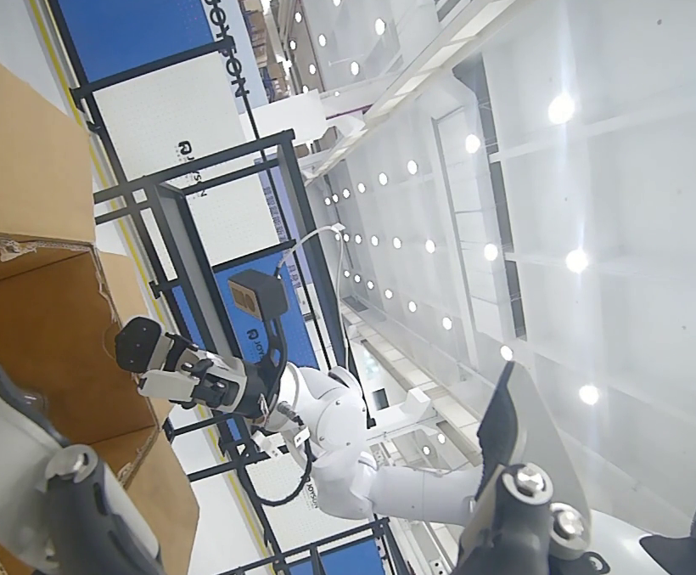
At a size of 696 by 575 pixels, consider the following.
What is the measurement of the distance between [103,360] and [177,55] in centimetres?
303.4

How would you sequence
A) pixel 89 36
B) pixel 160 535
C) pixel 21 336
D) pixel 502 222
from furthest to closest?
pixel 502 222 > pixel 89 36 > pixel 21 336 > pixel 160 535

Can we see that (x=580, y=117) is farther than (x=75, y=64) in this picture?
Yes

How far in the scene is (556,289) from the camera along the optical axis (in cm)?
530.6

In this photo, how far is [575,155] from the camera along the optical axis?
4838 millimetres

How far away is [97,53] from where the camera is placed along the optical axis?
107.82 inches

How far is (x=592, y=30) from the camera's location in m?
4.496

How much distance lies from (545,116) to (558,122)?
0.650 ft

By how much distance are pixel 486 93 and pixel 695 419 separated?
14.574 feet

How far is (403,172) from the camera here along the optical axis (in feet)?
22.291

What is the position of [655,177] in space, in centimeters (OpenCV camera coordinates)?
(305.5, -108.2, 438.8)

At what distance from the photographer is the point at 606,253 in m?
4.824

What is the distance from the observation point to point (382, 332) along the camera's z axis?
7370 mm

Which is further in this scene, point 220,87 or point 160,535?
point 220,87

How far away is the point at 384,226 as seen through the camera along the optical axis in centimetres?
732.8

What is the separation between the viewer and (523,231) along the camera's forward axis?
5510mm

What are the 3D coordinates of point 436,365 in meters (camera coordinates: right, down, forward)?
(1.486, 1.308, 6.874)

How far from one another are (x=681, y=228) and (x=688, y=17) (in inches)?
73.76

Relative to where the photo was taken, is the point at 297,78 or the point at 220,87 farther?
the point at 297,78

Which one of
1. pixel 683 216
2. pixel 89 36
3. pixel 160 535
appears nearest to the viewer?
pixel 160 535

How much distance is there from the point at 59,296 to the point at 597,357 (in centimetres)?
576.3

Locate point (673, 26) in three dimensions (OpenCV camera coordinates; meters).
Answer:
(2.955, -2.367, 4.050)

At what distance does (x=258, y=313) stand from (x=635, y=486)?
6151mm
